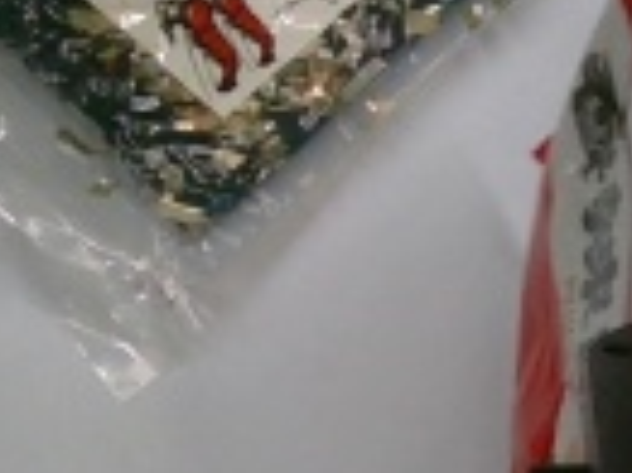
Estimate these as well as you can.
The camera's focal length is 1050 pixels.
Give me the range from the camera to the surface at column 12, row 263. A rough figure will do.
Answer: Depth: 363 millimetres.
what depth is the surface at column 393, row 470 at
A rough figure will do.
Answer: Looks like 319 millimetres.
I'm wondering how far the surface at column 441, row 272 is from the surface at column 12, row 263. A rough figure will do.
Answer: About 134 millimetres.
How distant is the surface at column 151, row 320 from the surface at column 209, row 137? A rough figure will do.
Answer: 62 millimetres or so.
